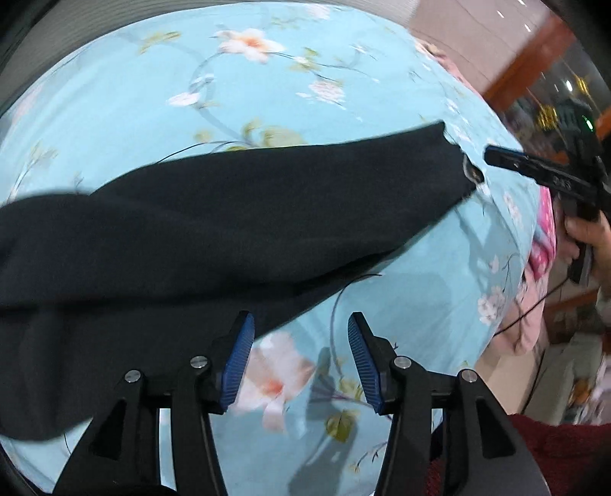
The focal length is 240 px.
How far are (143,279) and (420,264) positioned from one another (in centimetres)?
22.2

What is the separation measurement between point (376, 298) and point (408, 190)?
4.41 inches

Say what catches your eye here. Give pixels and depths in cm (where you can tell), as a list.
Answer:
- dark navy pants [228, 213]: 16.1 cm
- blue floral bed sheet [267, 95]

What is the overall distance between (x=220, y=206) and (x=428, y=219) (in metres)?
0.19

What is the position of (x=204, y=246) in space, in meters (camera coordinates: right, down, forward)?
(-0.064, -0.005, 0.140)

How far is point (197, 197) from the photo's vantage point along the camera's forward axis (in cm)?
15.7

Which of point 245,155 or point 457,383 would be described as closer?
point 457,383

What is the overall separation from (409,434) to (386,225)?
16.6 cm

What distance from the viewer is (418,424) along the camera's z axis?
0.150 feet

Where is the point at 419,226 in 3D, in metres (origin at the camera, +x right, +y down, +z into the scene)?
(0.109, -0.026, 0.203)

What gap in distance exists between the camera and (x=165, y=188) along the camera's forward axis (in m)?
0.15

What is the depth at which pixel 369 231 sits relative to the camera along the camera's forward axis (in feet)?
0.59

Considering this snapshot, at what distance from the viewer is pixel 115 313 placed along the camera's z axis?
125mm

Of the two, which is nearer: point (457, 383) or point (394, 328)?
point (457, 383)

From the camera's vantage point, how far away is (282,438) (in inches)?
5.40

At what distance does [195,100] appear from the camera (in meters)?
0.19

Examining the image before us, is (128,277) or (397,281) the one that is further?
(397,281)

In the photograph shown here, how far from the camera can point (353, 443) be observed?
0.15 meters
